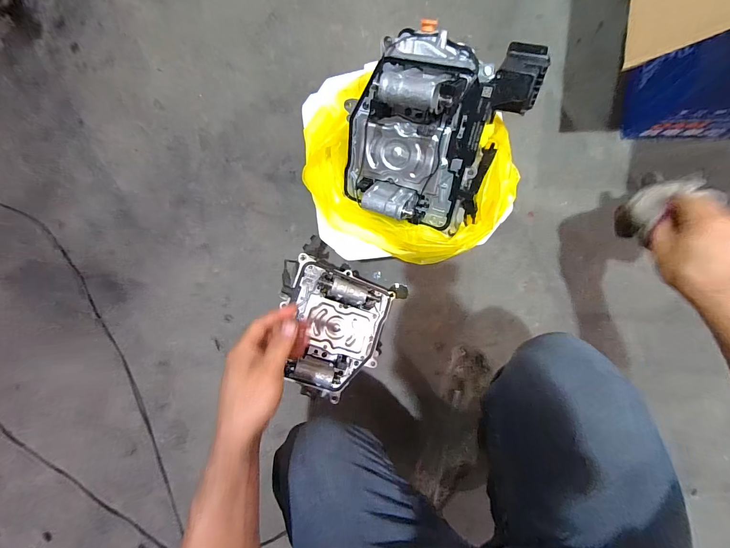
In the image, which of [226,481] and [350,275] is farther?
[350,275]

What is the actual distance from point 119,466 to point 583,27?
1.558 metres

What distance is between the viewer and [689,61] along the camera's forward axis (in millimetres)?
486

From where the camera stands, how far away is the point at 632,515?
275 mm

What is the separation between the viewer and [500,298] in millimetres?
691

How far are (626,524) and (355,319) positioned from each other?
42.8 cm

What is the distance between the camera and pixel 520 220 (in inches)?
26.67

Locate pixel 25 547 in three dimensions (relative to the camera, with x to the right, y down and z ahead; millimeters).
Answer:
(-1009, 812, 947)

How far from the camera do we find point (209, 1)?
0.781 m

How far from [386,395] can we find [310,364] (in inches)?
10.77

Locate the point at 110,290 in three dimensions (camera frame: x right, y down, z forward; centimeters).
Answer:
(-67.2, 4.5, 84.4)

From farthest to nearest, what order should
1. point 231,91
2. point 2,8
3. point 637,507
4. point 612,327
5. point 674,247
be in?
point 2,8 > point 231,91 > point 612,327 > point 674,247 > point 637,507

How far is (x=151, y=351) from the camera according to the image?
83.0 centimetres

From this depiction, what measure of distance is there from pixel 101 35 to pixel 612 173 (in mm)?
1280

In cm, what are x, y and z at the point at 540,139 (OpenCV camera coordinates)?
(36.2, -27.7, 65.9)

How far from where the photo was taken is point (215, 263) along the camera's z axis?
0.785 meters

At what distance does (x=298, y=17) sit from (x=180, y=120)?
0.382 meters

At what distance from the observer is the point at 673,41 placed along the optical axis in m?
0.393

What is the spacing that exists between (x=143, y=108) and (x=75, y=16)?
0.325m

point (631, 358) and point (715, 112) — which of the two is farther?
point (631, 358)

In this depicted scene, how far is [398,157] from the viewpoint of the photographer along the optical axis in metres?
0.453

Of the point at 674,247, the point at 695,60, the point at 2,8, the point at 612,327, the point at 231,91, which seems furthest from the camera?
the point at 2,8

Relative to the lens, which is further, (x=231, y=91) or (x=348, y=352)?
(x=231, y=91)
